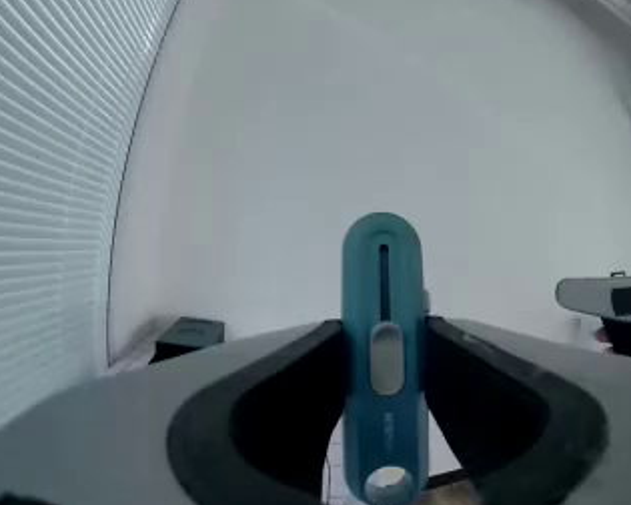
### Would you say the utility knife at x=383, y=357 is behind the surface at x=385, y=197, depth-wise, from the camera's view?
no

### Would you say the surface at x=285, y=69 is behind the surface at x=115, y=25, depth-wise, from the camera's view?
yes

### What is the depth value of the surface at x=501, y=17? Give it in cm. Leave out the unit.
108.7

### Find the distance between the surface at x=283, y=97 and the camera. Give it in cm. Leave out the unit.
101.9

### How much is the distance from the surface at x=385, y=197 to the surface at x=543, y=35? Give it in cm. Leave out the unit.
145.8

